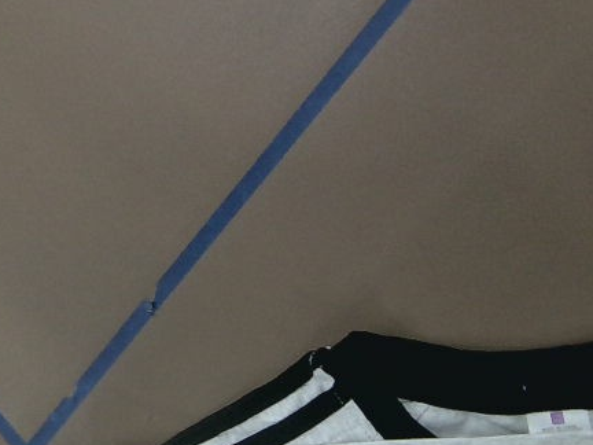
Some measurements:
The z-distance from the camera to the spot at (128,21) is 0.354 m.
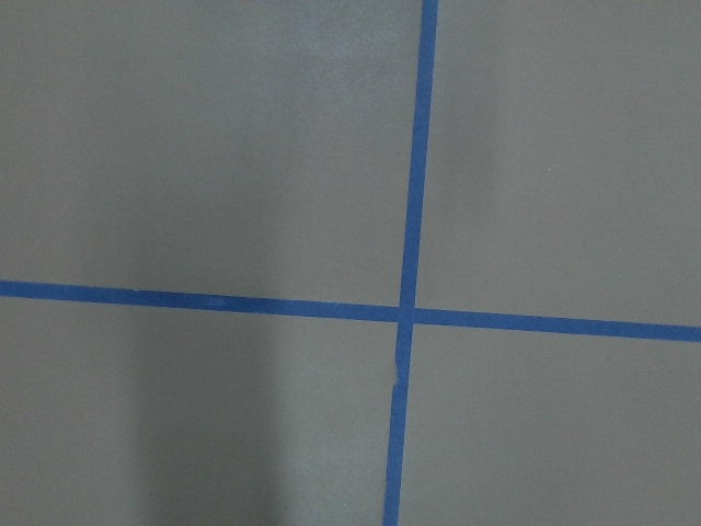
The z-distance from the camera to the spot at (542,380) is 0.330 m.
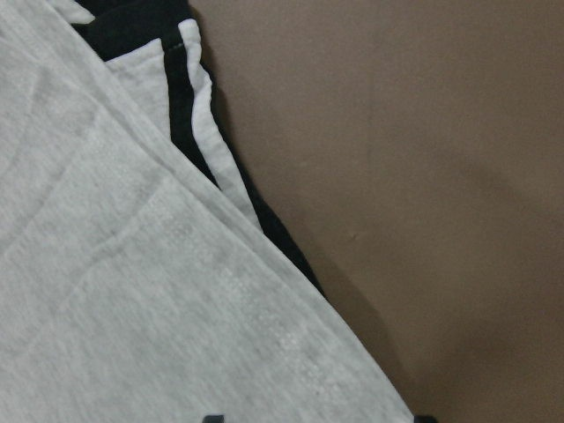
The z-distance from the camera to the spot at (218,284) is 0.162 m.
